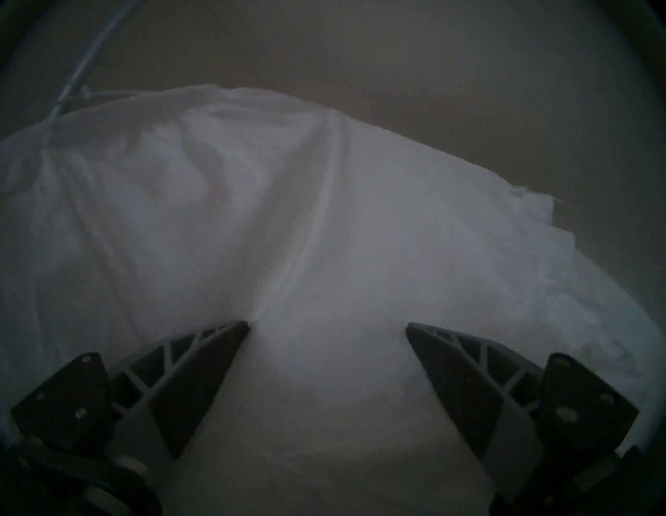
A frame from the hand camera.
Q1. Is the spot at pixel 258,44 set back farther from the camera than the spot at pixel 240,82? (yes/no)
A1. no

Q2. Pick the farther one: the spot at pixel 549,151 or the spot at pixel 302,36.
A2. The spot at pixel 302,36 is the farther one.

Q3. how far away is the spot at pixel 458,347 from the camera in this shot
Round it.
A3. I'd say 0.08 meters.

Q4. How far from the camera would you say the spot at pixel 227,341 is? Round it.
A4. Roughly 0.10 meters from the viewpoint.

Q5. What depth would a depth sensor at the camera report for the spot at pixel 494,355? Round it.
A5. Around 0.08 meters.

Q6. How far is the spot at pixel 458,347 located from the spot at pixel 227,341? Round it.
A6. Approximately 0.09 meters.

